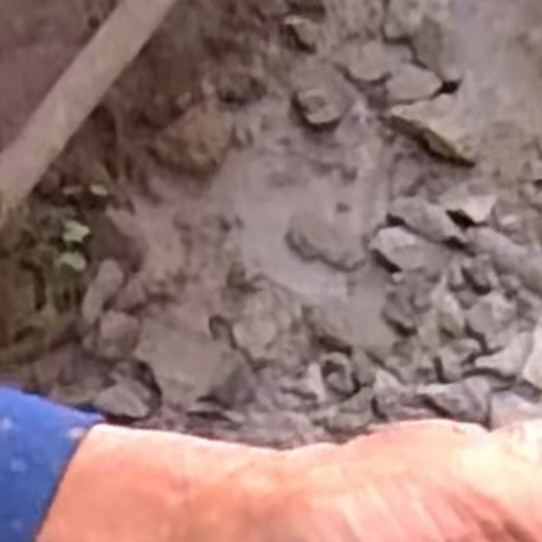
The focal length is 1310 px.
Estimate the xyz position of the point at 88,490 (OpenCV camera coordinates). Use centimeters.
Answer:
(-4.7, 5.7, 33.9)

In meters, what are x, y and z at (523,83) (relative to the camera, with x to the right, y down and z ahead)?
(0.361, -0.267, 1.873)

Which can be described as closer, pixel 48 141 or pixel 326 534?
pixel 326 534

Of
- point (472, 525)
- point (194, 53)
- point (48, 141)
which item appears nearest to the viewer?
point (472, 525)

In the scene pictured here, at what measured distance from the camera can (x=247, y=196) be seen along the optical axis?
167.7cm

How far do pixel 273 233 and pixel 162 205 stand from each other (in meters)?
0.14

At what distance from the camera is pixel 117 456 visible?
0.34 m

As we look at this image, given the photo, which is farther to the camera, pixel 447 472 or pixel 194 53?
pixel 194 53

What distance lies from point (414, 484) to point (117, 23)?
1366 millimetres

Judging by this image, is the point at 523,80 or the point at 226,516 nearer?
the point at 226,516

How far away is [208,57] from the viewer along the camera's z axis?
1796mm

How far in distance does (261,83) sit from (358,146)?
16.7 centimetres

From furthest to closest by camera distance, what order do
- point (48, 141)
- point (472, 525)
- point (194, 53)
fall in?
point (194, 53)
point (48, 141)
point (472, 525)

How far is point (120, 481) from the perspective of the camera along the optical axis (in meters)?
0.34

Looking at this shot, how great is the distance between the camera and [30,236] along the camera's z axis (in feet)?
5.17

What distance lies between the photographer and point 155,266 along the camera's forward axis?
1571mm

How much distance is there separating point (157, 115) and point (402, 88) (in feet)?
1.10

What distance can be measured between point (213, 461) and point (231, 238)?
1.29 m

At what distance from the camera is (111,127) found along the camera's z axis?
1.72 m

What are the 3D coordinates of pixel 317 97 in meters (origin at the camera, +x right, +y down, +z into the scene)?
(0.062, -0.230, 1.746)

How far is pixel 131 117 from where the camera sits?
1.73 metres

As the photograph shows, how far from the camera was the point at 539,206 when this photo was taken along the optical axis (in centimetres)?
171.3

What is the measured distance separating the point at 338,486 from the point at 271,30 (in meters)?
1.57
